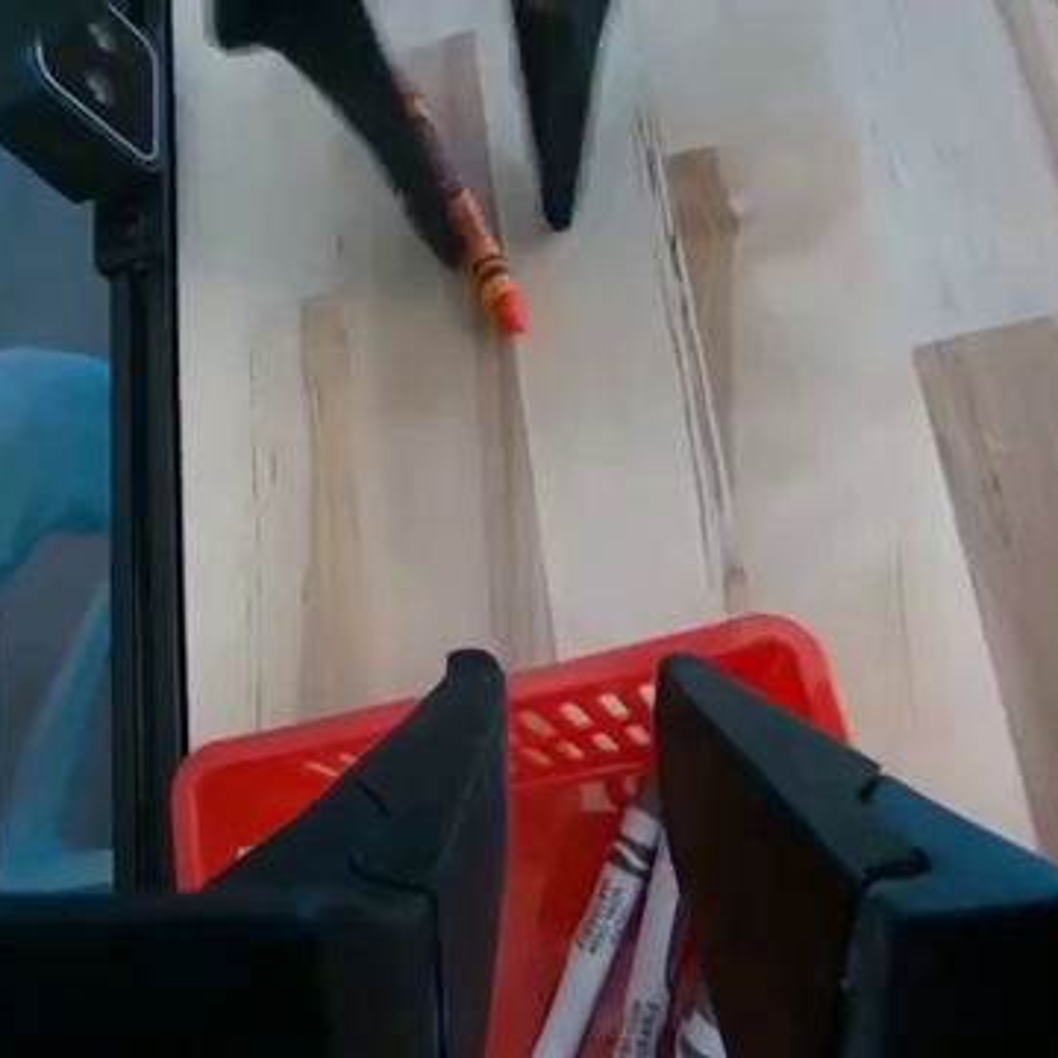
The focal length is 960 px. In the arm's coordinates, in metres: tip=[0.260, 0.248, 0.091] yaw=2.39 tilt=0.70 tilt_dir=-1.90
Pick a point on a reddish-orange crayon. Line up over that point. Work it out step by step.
Reddish-orange crayon: pixel (501, 298)
Going straight down, the gripper lands at: (711, 738)
Gap right in the image ≈ -0.044 m
Gap up in the image ≈ 0.104 m
Image right, in the arm's axes = (cos(yaw), sin(yaw)) = (cos(2.39), sin(2.39)) = (-0.731, 0.683)
Image up, in the arm's axes = (-sin(yaw), cos(yaw)) = (-0.683, -0.731)
Move = gap right × image right + gap up × image up = -0.044 × (-0.731, 0.683) + 0.104 × (-0.683, -0.731) = (-0.039, -0.106) m
Goal = tip + move = (0.260, 0.248) + (-0.039, -0.106) = (0.221, 0.142) m
Distance to move = √((-0.039)² + (-0.106)²) = 0.113 m
Already lined up (within 0.02 m)? 0.113 ≥ 0.02, so no
